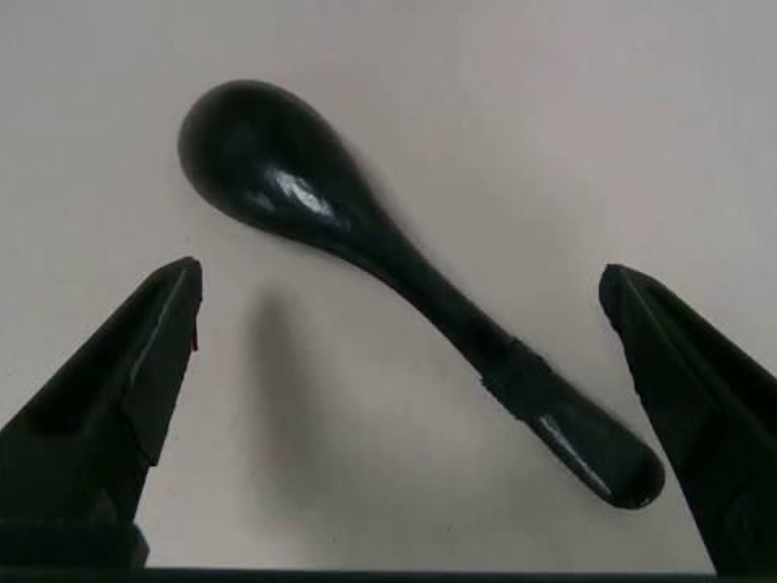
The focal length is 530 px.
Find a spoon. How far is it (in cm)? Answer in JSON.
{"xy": [386, 268], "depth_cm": 14.1}
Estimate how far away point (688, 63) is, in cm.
16.5
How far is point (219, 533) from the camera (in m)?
0.14
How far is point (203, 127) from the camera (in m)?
0.14
